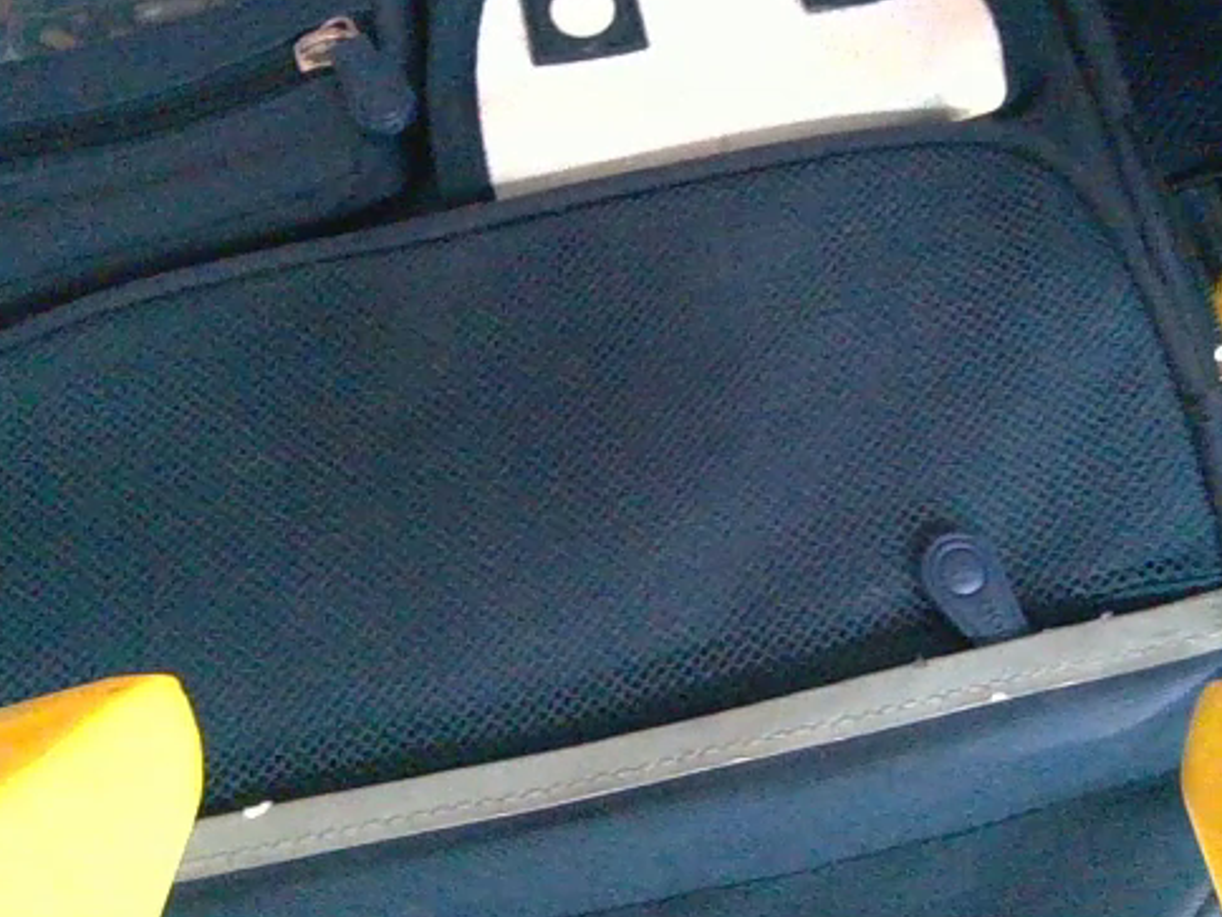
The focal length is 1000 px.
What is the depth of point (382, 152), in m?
0.204
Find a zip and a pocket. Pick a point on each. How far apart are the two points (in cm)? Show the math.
Zip: at (379, 97), depth ≈ 20.1 cm
Pocket: at (604, 458), depth ≈ 18.7 cm
Gap in the image plane ≈ 8.5 cm
Depth gap = 20.1 − 18.7 = 1.4 cm
Straight-line distance = √(gap in the image plane² + depth gap²) = √(8.5² + 1.4²) = 8.6 cm
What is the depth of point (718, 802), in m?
0.166
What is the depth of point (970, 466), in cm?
18.5
